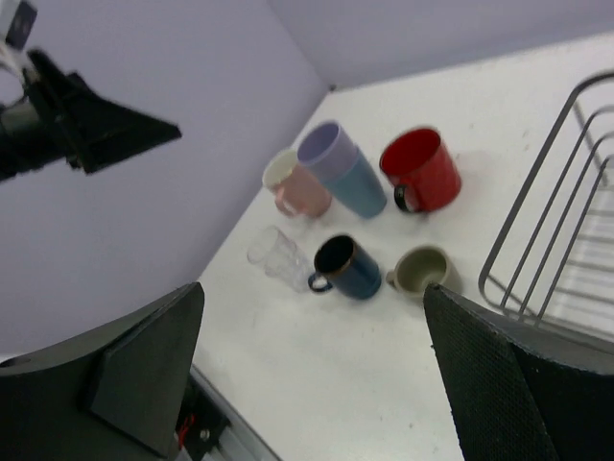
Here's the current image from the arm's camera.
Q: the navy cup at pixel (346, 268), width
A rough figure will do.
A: 9 centimeters.
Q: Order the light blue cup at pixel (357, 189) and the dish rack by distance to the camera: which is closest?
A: The dish rack.
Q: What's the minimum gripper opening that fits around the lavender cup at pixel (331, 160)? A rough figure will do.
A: 7 centimeters.
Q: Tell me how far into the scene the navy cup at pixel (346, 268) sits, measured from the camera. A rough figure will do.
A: 46 centimeters.
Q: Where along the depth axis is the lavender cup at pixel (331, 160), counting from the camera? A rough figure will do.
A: 50 centimeters.
